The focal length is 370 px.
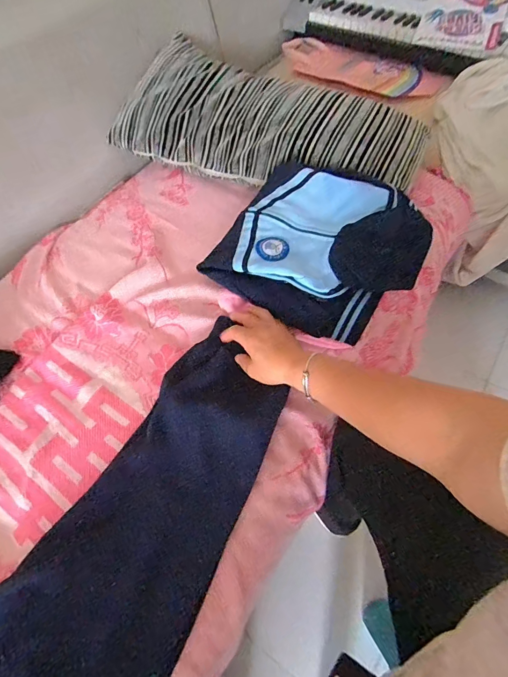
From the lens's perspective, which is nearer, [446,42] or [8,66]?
[8,66]

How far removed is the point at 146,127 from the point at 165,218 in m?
0.247

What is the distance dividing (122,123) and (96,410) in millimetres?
685

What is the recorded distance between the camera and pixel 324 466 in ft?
1.729

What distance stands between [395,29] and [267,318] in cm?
138.6

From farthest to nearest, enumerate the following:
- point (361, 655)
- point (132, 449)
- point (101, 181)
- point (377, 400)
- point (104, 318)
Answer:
1. point (101, 181)
2. point (361, 655)
3. point (104, 318)
4. point (132, 449)
5. point (377, 400)

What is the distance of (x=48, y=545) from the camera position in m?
0.449

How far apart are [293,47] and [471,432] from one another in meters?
1.487

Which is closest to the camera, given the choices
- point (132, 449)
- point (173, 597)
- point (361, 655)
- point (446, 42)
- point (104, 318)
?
point (173, 597)

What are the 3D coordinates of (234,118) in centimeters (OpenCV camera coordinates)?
(-4.3, -48.8, 81.2)

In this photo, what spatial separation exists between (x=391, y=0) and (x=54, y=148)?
1.390 metres

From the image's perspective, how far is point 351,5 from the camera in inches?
53.59

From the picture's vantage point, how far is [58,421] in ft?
1.769

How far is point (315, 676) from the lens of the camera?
2.263 ft

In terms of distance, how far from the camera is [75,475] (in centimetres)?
49.9

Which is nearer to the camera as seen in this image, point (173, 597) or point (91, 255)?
point (173, 597)

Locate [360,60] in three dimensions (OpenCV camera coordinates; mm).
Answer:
(365, -951, 1254)

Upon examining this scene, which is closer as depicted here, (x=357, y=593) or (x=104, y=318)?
(x=104, y=318)

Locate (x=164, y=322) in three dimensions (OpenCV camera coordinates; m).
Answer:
(-0.153, -0.028, 0.627)

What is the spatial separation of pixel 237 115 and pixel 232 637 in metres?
0.937

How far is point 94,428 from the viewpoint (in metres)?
0.531

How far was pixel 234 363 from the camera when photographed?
0.540 m

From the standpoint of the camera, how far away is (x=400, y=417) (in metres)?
0.362
